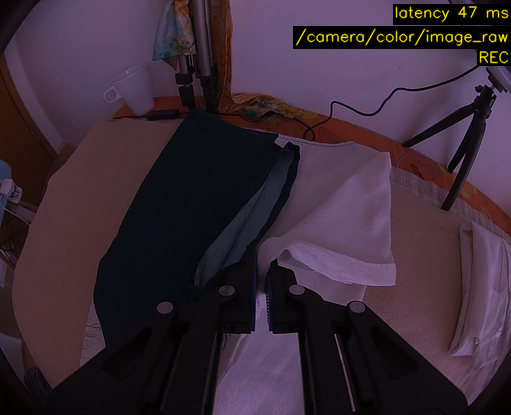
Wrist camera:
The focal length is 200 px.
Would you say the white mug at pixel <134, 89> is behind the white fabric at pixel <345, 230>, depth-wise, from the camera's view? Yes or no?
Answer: Yes.
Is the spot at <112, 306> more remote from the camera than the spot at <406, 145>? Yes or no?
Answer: No.
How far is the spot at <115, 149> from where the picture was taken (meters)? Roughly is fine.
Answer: Roughly 0.26 meters.
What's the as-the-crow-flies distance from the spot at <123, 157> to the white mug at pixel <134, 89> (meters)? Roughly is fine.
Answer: Roughly 0.15 meters.
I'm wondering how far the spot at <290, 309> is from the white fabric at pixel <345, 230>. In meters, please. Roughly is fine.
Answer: Roughly 0.10 meters.
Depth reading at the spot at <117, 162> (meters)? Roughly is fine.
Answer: Roughly 0.25 meters.
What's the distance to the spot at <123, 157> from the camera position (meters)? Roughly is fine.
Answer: Roughly 0.25 meters.
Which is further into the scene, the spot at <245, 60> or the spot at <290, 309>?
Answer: The spot at <245, 60>.
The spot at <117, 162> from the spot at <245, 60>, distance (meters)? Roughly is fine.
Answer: Roughly 0.25 meters.
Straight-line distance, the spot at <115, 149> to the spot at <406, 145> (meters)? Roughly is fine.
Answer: Roughly 0.50 meters.
